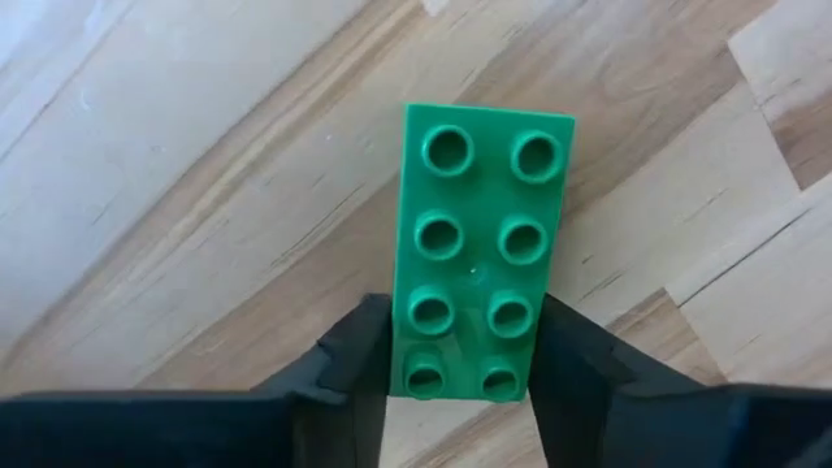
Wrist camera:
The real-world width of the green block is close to 1.1 inches.
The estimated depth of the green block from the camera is 3.0 inches.
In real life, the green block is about 2.3 inches long.
